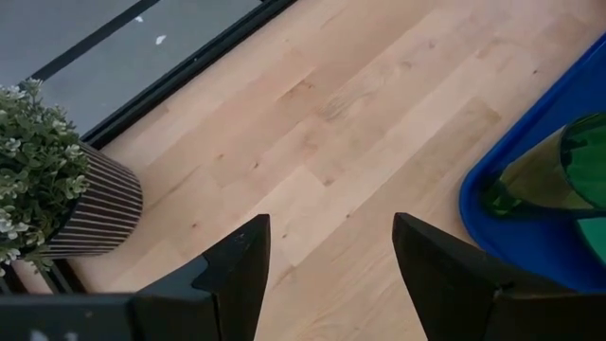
### What distance is the surface at 367,200 from the camera at, in mm? Reply in plain English.
398 mm, roughly.

### what depth is the surface at 304,67 at
(in mm) Reply in plain English.
It's 451 mm away.

### How do the surface at 574,143 and the surface at 246,182 compare, which is closer to the camera? Reply in plain English.
The surface at 574,143 is nearer the lens.

